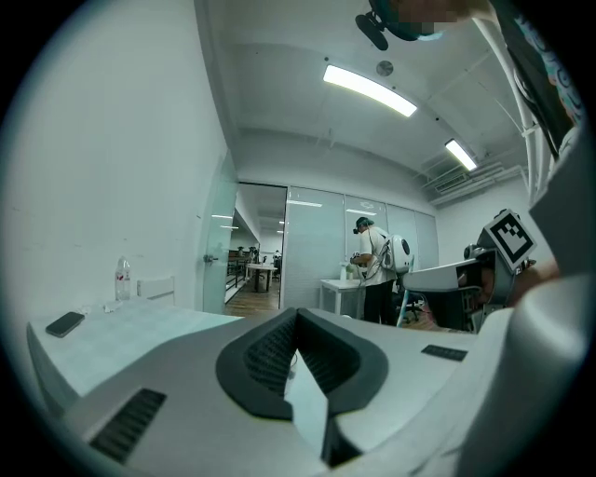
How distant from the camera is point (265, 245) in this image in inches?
140.00

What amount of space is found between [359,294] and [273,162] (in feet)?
9.208

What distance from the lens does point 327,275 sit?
2.233m

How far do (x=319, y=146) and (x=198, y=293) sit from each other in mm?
3165

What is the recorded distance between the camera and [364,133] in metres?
2.113

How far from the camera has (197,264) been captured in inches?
47.76

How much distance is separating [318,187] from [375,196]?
4.268ft

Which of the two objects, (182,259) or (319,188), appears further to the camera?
(319,188)

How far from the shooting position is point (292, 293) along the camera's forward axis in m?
2.085

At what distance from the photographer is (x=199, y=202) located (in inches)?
46.22

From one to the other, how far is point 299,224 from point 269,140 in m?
1.798

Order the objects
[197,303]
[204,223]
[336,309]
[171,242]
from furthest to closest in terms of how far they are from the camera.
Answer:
[336,309] > [204,223] > [197,303] > [171,242]

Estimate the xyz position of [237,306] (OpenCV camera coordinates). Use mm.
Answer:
(-1209, 1386, 2507)

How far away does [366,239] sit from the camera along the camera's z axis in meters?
1.548

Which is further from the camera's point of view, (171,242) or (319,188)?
(319,188)

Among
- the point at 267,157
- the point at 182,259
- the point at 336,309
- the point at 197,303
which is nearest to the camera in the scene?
the point at 182,259

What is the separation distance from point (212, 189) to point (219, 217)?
330 mm

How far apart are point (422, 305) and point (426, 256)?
1261 millimetres

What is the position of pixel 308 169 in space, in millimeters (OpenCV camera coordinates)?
(206, -1286, 2470)

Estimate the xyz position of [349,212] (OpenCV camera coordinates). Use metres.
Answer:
(0.964, -0.460, 2.495)

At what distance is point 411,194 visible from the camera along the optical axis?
9.817 feet

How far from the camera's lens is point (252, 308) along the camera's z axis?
99.84 inches

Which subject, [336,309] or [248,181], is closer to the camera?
[336,309]
